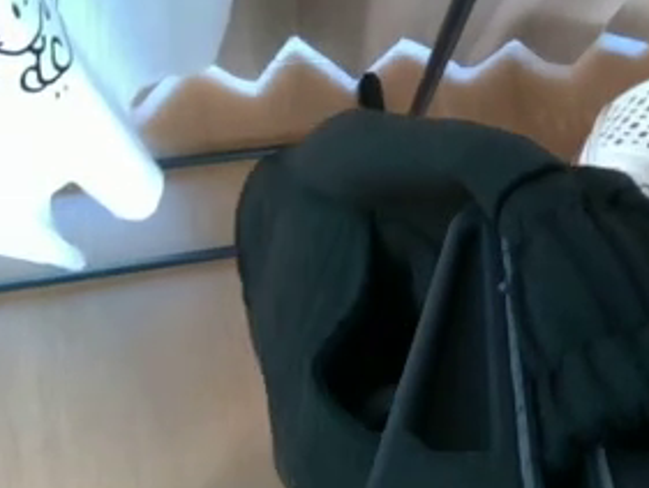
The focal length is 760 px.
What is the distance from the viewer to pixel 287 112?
1381 millimetres

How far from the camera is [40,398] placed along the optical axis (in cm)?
125.5

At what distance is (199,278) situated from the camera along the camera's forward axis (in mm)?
1304

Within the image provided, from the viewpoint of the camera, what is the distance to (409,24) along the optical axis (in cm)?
126.2

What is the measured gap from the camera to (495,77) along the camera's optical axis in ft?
4.66

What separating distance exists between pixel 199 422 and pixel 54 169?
23.37 inches

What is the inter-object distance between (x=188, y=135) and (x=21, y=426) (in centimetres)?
52.7

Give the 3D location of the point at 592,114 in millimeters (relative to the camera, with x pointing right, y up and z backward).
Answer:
(521, 253, -1414)

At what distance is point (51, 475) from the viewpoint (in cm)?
123.0

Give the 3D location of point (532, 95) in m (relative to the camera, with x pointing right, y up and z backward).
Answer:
(0.400, 0.285, -1.417)

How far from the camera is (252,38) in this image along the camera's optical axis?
49.19 inches

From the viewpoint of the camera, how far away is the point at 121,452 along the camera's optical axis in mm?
1241

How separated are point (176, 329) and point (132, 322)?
0.07 m

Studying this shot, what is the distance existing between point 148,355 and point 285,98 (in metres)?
0.49

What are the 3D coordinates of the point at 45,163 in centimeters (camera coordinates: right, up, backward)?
(-24.9, 7.4, -75.6)

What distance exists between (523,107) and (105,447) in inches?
36.46

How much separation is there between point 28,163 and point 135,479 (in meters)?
0.66

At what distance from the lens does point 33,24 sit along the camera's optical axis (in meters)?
0.61
